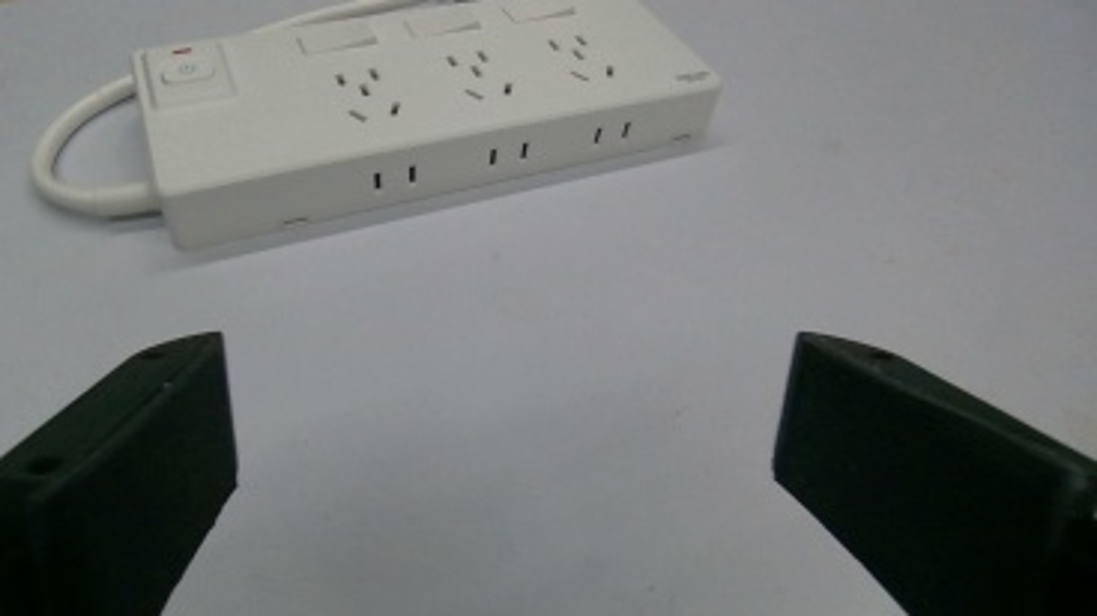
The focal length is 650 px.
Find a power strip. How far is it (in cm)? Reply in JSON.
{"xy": [330, 121], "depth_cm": 22.3}
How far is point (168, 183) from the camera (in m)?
0.20
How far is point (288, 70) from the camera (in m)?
0.24
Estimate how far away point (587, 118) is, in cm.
23.7
